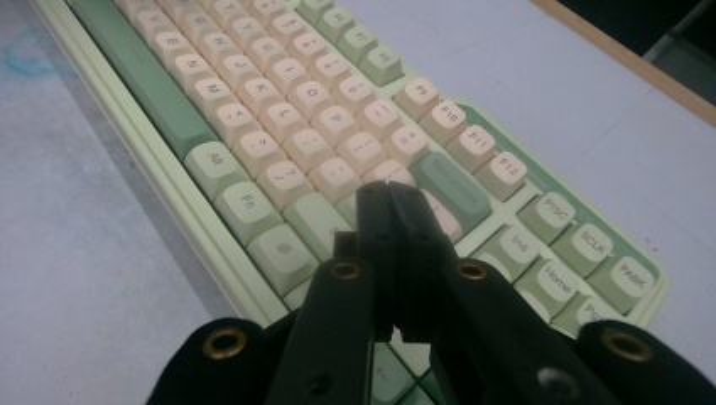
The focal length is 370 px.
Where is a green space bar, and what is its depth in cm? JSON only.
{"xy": [183, 127], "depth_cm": 15.0}
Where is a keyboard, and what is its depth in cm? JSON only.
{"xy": [272, 110], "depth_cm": 16.3}
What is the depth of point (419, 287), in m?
0.079
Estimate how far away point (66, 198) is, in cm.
15.2
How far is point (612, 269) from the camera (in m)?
0.146
